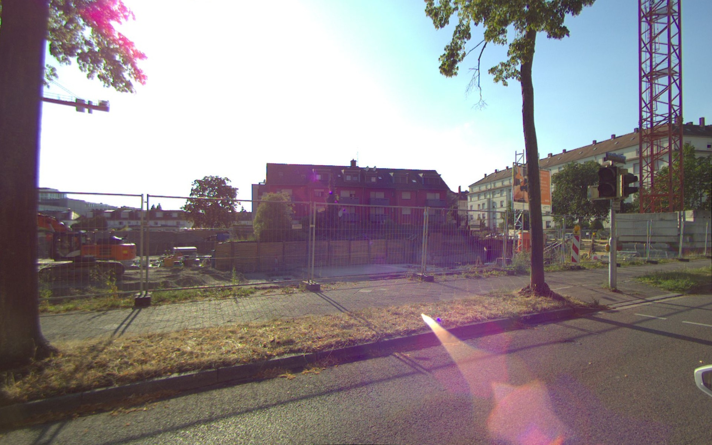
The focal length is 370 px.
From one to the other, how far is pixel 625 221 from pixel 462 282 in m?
25.5

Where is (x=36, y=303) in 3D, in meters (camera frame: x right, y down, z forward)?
(-18.55, 4.34, 21.04)

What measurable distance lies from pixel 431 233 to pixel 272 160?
105 ft

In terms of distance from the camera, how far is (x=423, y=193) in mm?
69624

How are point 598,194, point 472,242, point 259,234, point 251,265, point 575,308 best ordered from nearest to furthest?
point 575,308 → point 598,194 → point 251,265 → point 259,234 → point 472,242

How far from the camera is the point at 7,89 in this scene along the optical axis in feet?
11.7

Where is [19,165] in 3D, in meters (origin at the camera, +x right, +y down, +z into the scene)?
(-3.36, -0.57, 3.62)

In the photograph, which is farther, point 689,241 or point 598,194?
point 689,241

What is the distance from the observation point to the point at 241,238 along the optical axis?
4211cm

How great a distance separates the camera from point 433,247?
5682cm

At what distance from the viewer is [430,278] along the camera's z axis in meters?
10.0

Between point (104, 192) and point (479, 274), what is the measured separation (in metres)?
9.43

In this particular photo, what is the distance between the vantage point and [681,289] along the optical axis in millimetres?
9713

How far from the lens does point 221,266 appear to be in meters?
40.1

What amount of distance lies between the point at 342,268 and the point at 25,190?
3705 cm

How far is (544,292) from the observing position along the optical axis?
7.62 m

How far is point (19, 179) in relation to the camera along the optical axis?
3.61 meters

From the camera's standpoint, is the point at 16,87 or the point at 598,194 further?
the point at 598,194

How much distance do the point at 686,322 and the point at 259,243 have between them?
40.2 m

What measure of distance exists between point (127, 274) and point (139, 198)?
960 inches

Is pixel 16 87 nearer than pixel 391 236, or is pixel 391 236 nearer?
pixel 16 87

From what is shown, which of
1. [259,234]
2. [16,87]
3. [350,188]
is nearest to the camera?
[16,87]

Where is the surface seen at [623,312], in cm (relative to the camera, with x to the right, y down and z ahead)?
(509, 160, 701)
